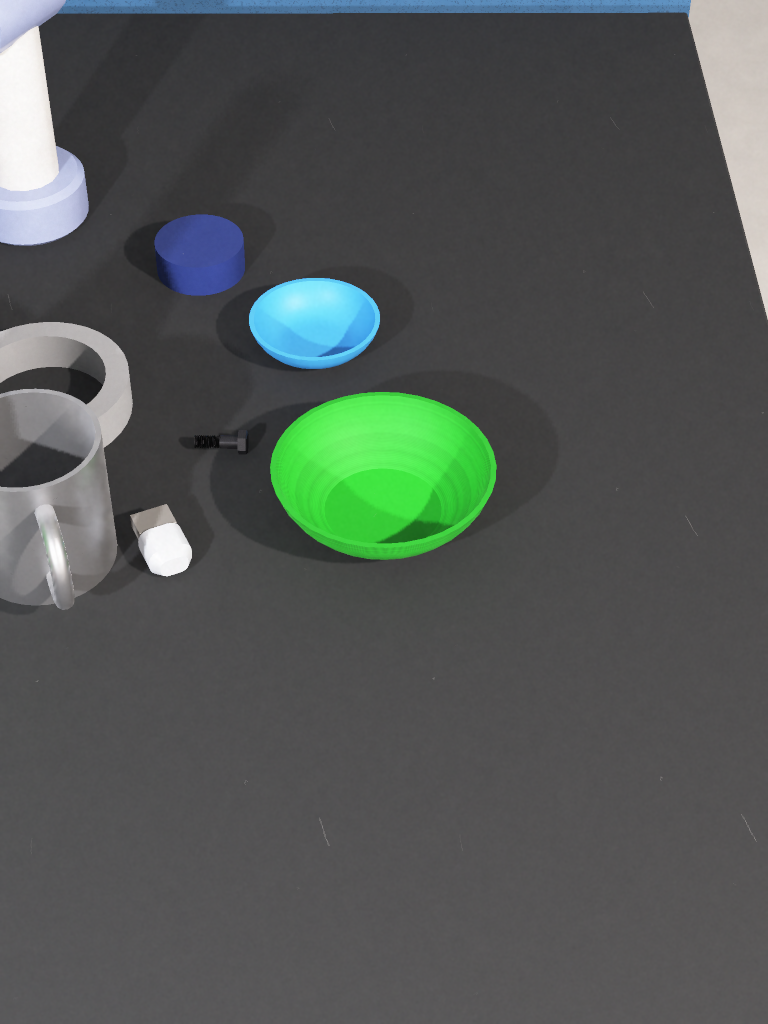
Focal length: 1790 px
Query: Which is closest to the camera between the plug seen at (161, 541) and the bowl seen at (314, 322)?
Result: the plug
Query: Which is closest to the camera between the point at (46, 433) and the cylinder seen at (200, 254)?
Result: the point at (46, 433)
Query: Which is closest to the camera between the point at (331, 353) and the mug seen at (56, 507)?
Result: the mug seen at (56, 507)
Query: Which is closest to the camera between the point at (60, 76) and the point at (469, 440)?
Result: the point at (469, 440)
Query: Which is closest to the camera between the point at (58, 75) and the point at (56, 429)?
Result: the point at (56, 429)
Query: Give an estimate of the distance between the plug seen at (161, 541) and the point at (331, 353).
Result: ~19.5 centimeters
